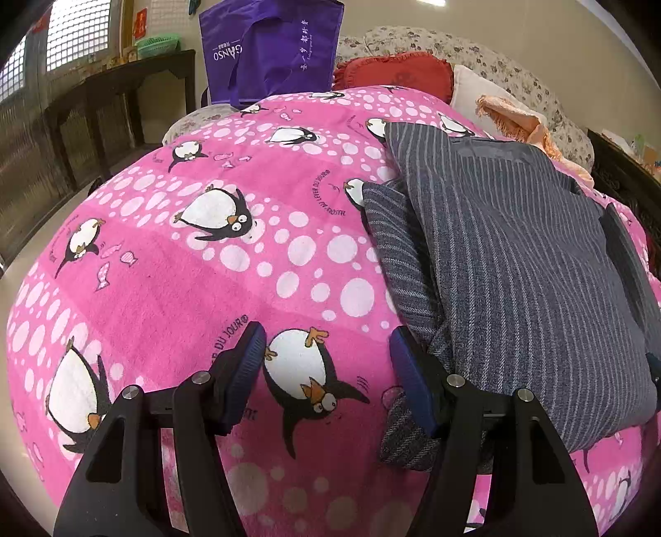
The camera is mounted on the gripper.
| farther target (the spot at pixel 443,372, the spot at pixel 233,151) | The spot at pixel 233,151. |
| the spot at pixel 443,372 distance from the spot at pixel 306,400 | 2.2 inches. |
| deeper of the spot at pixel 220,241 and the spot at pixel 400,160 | The spot at pixel 400,160. |
